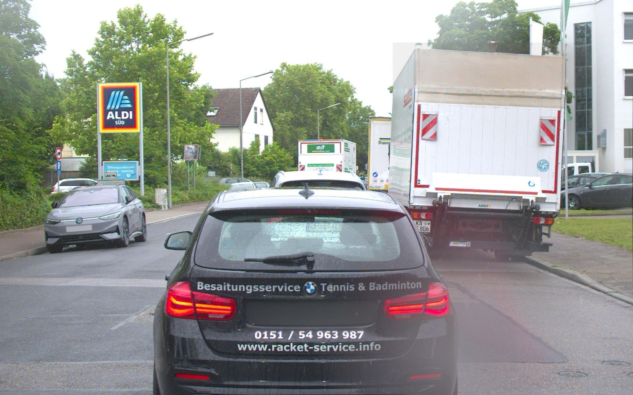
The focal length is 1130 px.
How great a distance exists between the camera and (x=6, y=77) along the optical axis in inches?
1268

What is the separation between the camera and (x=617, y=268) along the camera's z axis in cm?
1902

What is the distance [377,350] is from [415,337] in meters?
0.20

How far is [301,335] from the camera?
5.90 metres

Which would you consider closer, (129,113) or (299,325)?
(299,325)

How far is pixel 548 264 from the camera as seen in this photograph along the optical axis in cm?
2038

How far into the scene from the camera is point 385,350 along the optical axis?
5806mm

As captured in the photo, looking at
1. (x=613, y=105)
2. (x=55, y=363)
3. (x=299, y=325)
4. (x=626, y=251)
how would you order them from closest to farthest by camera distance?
1. (x=299, y=325)
2. (x=55, y=363)
3. (x=626, y=251)
4. (x=613, y=105)

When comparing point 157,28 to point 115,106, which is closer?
point 115,106

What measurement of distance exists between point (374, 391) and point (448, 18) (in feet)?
234

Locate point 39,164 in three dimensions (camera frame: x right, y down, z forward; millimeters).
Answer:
(-8814, -941, 36148)

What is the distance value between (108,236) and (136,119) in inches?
1201

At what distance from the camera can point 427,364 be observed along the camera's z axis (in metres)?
5.82

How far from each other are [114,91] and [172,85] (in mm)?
11256

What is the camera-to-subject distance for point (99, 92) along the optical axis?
66.1 m

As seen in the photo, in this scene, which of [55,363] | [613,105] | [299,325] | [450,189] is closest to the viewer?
[299,325]

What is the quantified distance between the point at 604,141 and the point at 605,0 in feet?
30.6

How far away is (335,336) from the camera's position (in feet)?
19.4

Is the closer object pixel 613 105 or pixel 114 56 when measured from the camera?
pixel 114 56

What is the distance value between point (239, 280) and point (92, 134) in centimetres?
6004

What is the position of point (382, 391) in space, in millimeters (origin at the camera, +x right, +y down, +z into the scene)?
(347, 1000, 5743)

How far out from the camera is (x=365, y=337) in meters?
5.80

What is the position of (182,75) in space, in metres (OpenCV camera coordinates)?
(-7.69, -6.81, 65.66)
